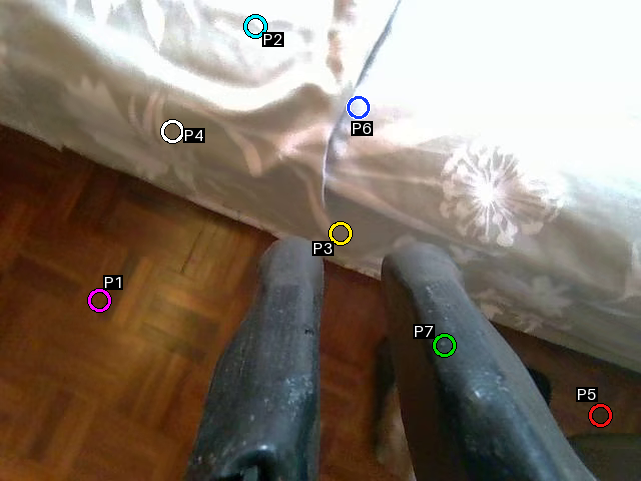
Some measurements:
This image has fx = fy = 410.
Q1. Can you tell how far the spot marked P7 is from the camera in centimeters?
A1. approximately 6.2 centimeters

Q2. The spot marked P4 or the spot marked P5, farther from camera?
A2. the spot marked P5

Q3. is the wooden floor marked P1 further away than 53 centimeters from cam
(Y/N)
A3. Y

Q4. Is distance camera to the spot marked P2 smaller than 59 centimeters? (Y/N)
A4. Y

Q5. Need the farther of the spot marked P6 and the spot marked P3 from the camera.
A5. the spot marked P3

